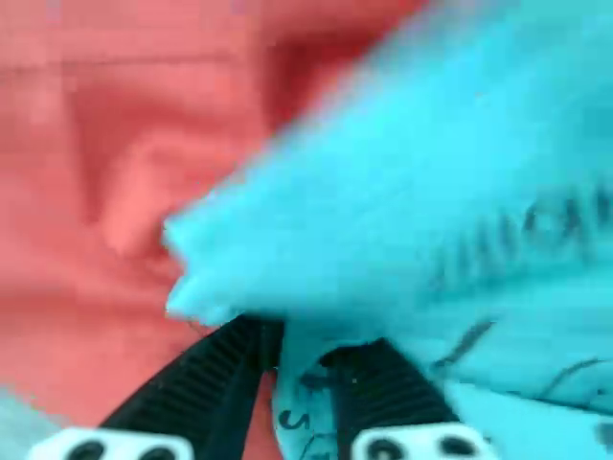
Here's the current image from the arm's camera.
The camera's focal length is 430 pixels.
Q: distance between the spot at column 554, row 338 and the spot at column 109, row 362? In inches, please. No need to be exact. ~5 in.
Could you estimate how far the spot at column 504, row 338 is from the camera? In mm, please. ~108 mm.
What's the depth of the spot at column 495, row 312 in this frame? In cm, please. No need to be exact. ~11 cm.
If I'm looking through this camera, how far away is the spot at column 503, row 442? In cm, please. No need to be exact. ~11 cm.
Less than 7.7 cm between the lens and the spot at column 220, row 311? No.
